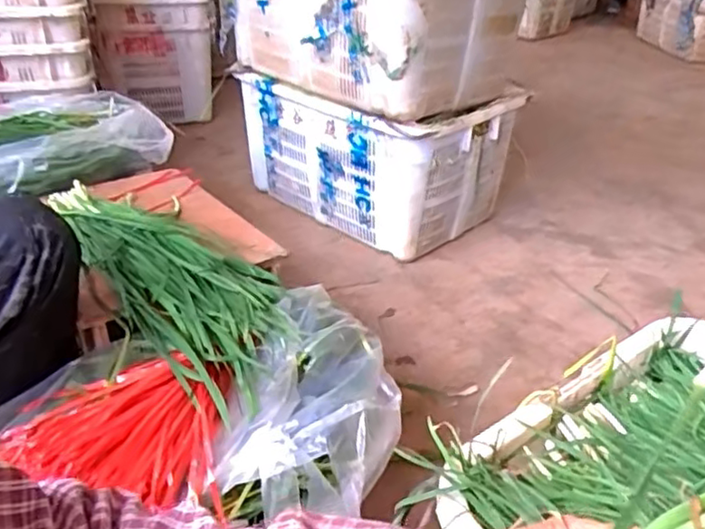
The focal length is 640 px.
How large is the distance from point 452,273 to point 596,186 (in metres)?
0.842

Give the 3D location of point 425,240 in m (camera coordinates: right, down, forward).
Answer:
(0.181, -0.059, 1.575)

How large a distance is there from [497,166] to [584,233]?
0.336 meters

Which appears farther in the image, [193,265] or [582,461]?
[193,265]

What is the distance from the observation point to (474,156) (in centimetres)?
153.1

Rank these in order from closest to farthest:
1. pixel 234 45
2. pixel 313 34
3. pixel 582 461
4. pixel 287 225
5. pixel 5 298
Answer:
pixel 582 461 < pixel 5 298 < pixel 313 34 < pixel 234 45 < pixel 287 225

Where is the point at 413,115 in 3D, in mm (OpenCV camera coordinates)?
(127, -310, 1332)

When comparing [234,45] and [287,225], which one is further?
[287,225]

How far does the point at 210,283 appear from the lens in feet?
3.028

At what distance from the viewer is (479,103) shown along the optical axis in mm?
1476

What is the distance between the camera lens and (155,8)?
1.737m

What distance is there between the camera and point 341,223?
64.87 inches

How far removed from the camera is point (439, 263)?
1.597 m

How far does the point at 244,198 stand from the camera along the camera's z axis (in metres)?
1.751

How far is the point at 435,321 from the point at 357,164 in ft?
1.336

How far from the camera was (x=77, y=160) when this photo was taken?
1231 mm

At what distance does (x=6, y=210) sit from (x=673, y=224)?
1.735 meters

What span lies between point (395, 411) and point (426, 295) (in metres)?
0.634

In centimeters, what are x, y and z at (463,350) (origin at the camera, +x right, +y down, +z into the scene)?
(22.9, 17.5, 130.8)

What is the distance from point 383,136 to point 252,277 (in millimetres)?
553

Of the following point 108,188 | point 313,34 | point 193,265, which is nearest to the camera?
point 193,265

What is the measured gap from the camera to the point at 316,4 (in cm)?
130.6

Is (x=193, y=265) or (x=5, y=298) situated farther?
(x=193, y=265)
